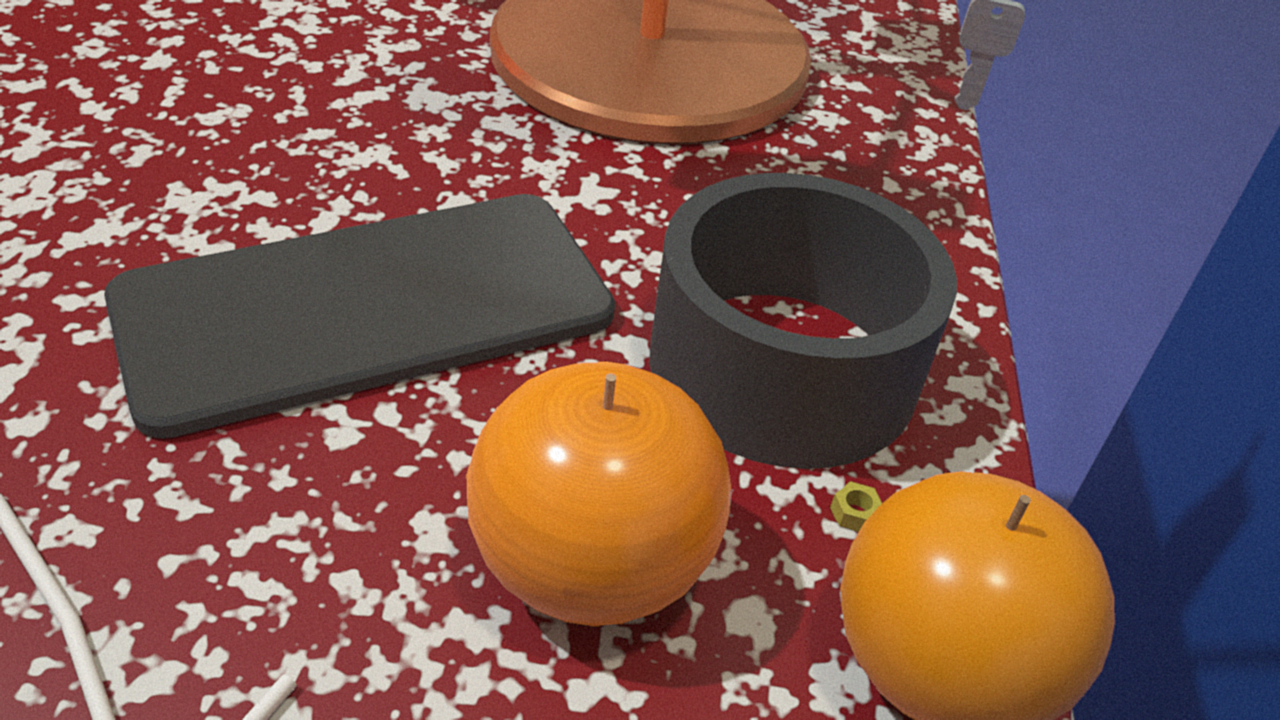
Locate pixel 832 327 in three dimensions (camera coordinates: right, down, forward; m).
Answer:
(0.069, -0.012, 0.407)

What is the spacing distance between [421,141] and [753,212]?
157 millimetres

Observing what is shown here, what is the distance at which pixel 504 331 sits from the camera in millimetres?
377

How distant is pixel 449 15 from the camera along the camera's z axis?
549mm

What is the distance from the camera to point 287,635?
296mm

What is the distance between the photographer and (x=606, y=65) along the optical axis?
50.0 centimetres

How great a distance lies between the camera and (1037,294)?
187.7cm

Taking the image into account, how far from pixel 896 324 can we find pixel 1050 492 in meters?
1.28

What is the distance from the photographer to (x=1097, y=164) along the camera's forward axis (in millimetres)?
2194

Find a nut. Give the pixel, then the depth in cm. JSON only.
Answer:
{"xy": [856, 498], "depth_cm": 34.5}

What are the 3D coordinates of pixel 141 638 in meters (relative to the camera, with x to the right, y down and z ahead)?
(-0.128, 0.072, 0.291)

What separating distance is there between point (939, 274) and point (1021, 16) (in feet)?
0.31

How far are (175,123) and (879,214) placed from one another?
0.28 m

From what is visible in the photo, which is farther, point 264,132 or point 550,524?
point 264,132

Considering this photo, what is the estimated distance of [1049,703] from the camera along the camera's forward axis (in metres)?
0.26

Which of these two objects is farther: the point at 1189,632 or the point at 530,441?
the point at 1189,632

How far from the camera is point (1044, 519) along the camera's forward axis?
27.0 centimetres

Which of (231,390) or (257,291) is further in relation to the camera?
(257,291)
